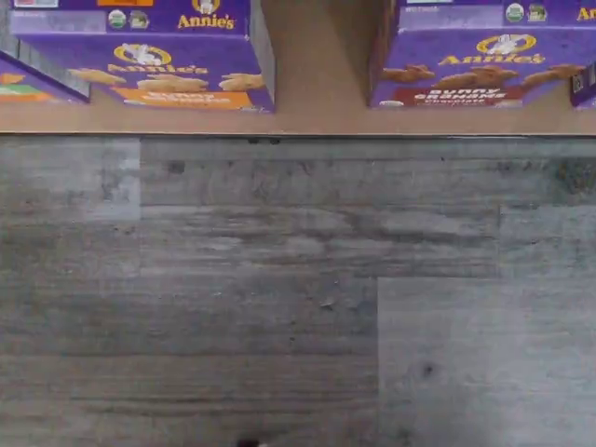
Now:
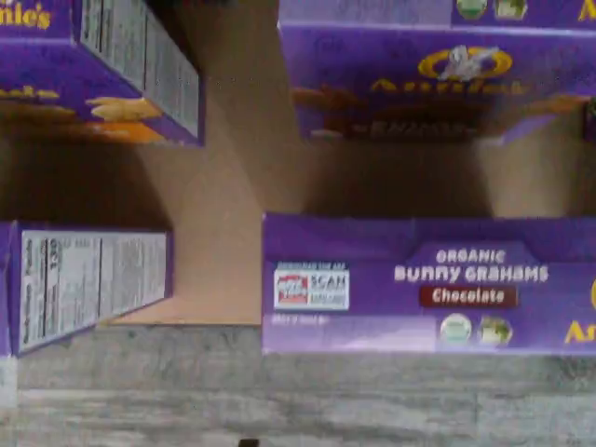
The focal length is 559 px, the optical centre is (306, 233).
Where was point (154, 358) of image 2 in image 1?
[248, 183]
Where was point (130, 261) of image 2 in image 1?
[268, 50]
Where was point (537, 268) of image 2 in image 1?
out of view
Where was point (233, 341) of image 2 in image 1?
[310, 169]
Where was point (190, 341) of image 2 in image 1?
[276, 168]
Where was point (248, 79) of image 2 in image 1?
out of view
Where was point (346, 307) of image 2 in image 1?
out of view
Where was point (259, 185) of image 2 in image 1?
[340, 26]
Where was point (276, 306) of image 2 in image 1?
[409, 0]
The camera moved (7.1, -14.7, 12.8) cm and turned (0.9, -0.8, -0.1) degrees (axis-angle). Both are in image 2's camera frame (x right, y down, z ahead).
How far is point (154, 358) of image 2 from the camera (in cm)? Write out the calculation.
Match in image 1: (248, 183)
Lens distortion: small
With the camera's turn undone = (248, 183) rotated by (-0.9, 0.8, 0.1) degrees = (256, 192)
Disparity in y = 192 - 358 = -166 px
Pixels from centre = 192 - 233 = -41 px
Depth = (focal length * move down - pixels from centre * move ahead) / disparity = (559 * (-14.7) - (-41) * 12.8) / (-166) = (-8217.3 - (-524.8)) / (-166) = -7692.5 / (-166) = 46.3 cm
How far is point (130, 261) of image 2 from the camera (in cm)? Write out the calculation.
Match in image 1: (268, 50)
Lens distortion: small
With the camera's turn undone = (268, 50) rotated by (-0.9, 0.8, 0.1) degrees = (276, 60)
Disparity in y = 60 - 261 = -201 px
Pixels from centre = 60 - 233 = -173 px
Depth = (focal length * move down - pixels from centre * move ahead) / disparity = (559 * (-14.7) - (-173) * 12.8) / (-201) = (-8217.3 - (-2214.4)) / (-201) = -6002.9 / (-201) = 29.9 cm
